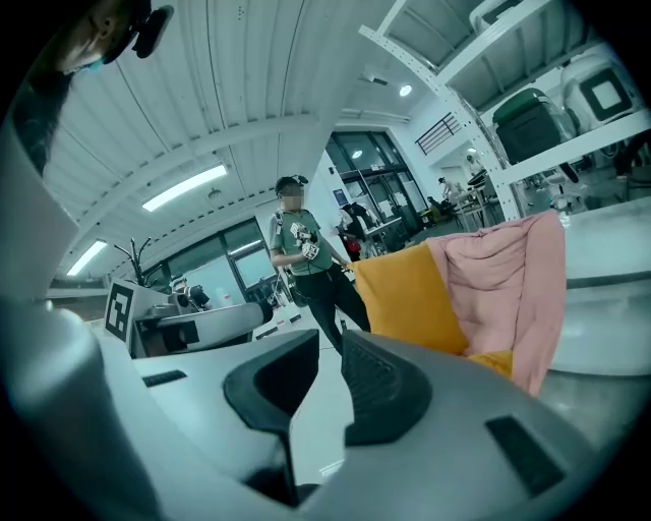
Is the separation between the point at (245, 225) and the camera under 7 metres? Return a boolean.

True

Is the separation between the point at (391, 268) and the camera under 1.5 metres? Return a boolean.

True

Is the separation between the point at (261, 279) and the camera under 7 metres? Return a boolean.

True

Is the separation between the point at (257, 146) and the camera under 1 metre? Return a boolean.

False

